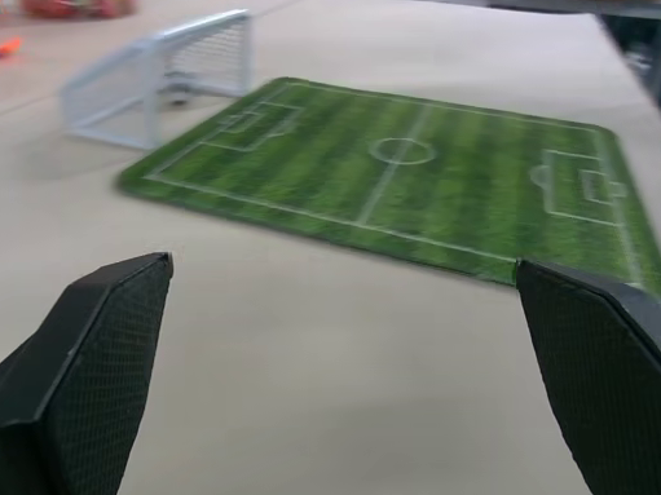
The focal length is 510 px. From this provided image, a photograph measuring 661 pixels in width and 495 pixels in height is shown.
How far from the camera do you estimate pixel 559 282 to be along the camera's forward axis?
0.280 feet

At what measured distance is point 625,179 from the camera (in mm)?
262

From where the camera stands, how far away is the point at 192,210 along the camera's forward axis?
0.217 m

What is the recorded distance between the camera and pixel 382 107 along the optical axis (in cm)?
33.2

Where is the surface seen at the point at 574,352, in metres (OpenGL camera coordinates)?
(0.038, -0.016, -0.081)

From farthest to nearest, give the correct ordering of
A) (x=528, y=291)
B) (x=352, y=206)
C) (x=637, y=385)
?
(x=352, y=206) > (x=528, y=291) > (x=637, y=385)

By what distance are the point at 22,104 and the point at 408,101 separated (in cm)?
25.2

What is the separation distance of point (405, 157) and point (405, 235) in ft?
0.254

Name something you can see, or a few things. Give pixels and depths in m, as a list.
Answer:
- mat (413,171): 0.255 m

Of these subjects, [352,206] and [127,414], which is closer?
[127,414]

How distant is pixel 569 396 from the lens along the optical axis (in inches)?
3.25

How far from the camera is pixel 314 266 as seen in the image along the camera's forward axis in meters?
0.188

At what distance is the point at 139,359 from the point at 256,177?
0.551 feet

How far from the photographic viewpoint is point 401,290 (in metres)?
0.179

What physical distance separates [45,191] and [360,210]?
142 mm

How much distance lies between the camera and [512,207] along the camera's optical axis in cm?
23.0

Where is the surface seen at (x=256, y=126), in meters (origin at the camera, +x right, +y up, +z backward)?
(-0.043, 0.071, -0.294)

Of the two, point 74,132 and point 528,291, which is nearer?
point 528,291
